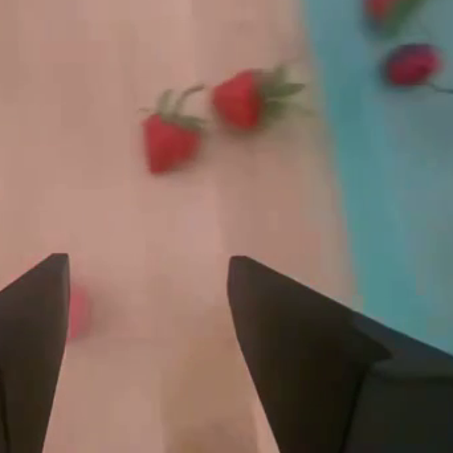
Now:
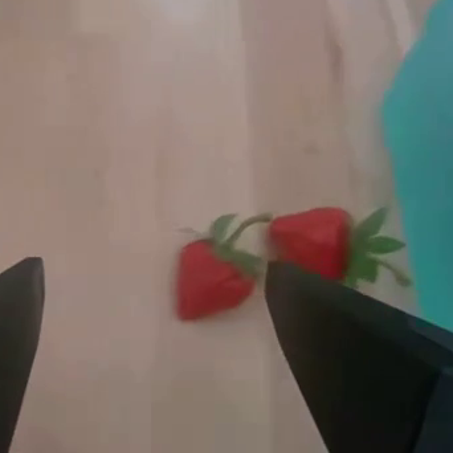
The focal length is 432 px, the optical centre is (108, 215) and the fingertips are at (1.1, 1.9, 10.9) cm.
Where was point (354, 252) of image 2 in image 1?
[265, 100]
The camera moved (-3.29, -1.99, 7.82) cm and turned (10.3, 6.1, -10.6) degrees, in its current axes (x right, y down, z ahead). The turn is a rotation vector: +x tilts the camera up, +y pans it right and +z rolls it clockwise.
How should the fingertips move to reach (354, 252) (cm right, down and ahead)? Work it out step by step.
Match in image 1: (265, 100)
Lens distortion: small
Corrected for the turn = (265, 100) rotated by (-10.3, -6.1, 10.6) degrees = (222, 207)
Shift in x = 222 - 354 = -132 px
Pixels from centre = 222 - 108 = 114 px
Depth = (focal length * move right - pixels from centre * move ahead) / shift = (432 * (-3.29) - 114 * 7.82) / (-132) = (-1421.28 - 891.48) / (-132) = -2312.76 / (-132) = 17.5 cm
Right of the camera = (x - centre x) * depth / focal length = (354 - 108) * 17.5 / 432 = 10.0 cm
Down from the camera = (y - centre y) * depth / focal length = (252 - 215) * 17.5 / 432 = 1.5 cm
Offset = (right, down, depth) - fingertips = (10.0, 1.5, 17.5) - (1.1, 1.9, 10.9) = (8.9, -0.4, 6.6) cm
Would closing now pinch that exact spot? no
